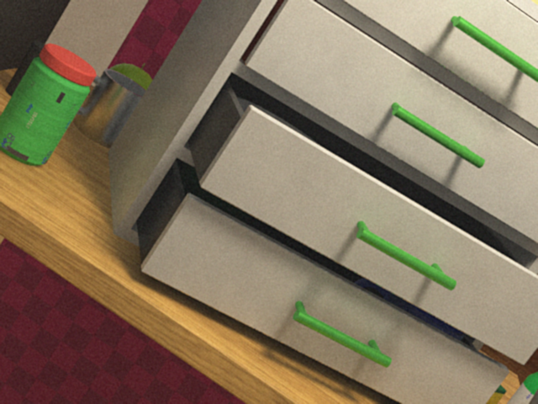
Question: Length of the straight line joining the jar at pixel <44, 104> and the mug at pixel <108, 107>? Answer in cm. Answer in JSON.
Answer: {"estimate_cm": 22.9}

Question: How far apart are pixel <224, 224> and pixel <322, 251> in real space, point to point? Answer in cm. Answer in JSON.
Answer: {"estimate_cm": 9.5}

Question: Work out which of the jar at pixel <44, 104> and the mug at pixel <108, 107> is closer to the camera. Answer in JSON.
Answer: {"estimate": "jar"}

